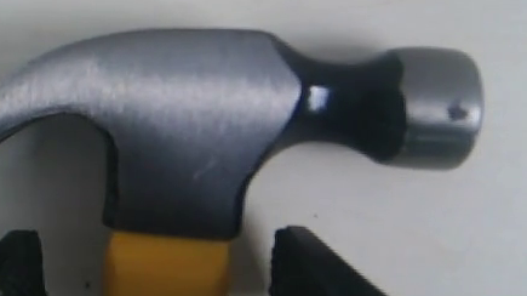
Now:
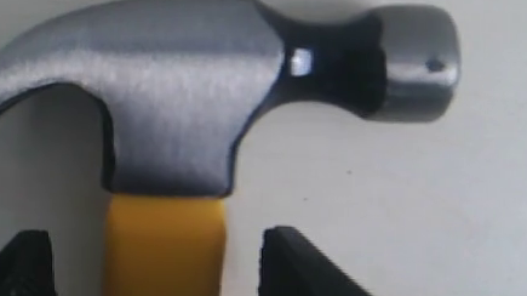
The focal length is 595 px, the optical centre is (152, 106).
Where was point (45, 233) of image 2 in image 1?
on the gripper
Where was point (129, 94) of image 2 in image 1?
moved
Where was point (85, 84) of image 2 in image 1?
moved
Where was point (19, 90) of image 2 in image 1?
moved
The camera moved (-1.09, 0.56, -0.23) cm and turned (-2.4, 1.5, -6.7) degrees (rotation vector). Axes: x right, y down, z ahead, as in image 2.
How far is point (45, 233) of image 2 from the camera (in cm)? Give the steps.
Same point in image 1: it moves with the camera, so can't triangulate
Depth ≈ 11.3 cm
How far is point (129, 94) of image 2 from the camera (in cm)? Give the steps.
Same point in image 1: it moved, so can't triangulate
Depth ≈ 10.6 cm
